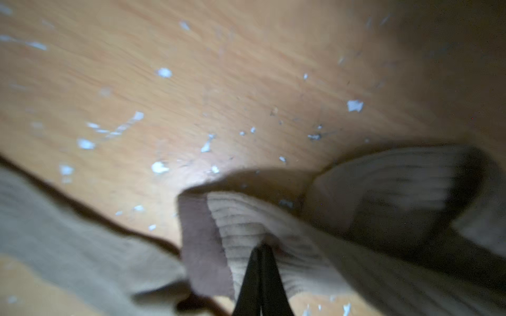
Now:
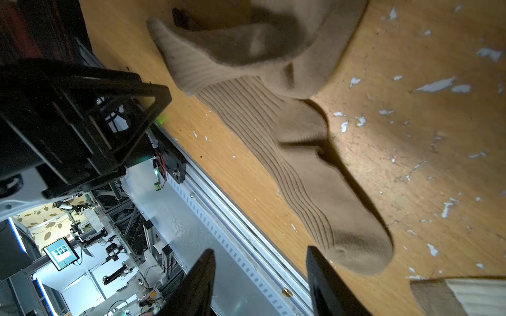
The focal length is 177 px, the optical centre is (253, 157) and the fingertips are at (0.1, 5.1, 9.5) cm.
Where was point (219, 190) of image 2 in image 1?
out of view
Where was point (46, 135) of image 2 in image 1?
out of view
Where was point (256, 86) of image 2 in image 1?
[84, 230]
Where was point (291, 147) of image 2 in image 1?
[147, 302]
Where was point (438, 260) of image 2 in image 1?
out of view
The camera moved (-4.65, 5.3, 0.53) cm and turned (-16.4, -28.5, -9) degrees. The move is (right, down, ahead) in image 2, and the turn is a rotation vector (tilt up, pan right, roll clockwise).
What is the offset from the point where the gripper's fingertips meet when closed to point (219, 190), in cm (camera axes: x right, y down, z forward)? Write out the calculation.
Same point in image 1: out of view, so can't triangulate
Depth by eye ≈ 27.7 cm
Right of the camera ≈ -5.3 cm
Down from the camera ≈ 4.8 cm
From the fingertips = (right, down, depth) - fingertips = (-5.3, 4.8, 27.7) - (0.1, 5.1, 9.5) = (-5.4, -0.3, 18.2) cm
Between the fingers? no
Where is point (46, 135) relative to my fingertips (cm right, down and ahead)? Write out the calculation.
Same point in image 1: out of view, so can't triangulate
Depth by eye ≈ 11.9 cm
Right of the camera = (x - centre x) × depth / focal length = (46 - 253) × 11.9 / 177 = -13.9 cm
Down from the camera = (y - centre y) × depth / focal length = (135 - 157) × 11.9 / 177 = -1.5 cm
From the fingertips = (right, down, depth) - fingertips = (-13.9, -1.5, 11.9) - (0.1, 5.1, 9.5) = (-14.0, -6.6, 2.4) cm
Between the fingers? no
